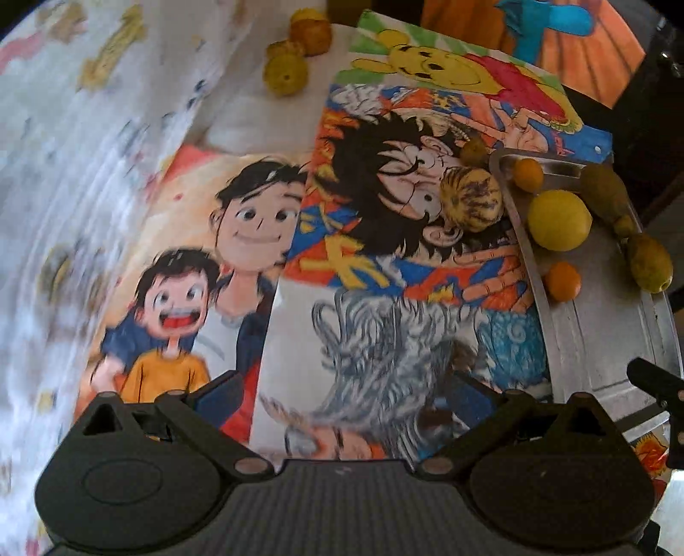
**Question:** depth from camera for the spot at x=410, y=266
Answer in millimeters.
**Answer:** 235 millimeters

**Question:** Tell me the distance from the viewpoint to the spot at x=416, y=181. Answer in millimeters.
**Answer:** 267 millimeters

**Question:** How do the spot at x=484, y=301 and the spot at x=75, y=359 compare, which is closer to the camera?
**Answer:** the spot at x=75, y=359

**Question:** Depth ordering question: the spot at x=408, y=112 in front of the spot at x=133, y=516 relative to the camera? (Y/N)
**Answer:** N

**Question:** camera to the spot at x=335, y=168 distance pls
Answer in millimeters.
**Answer:** 269 millimeters

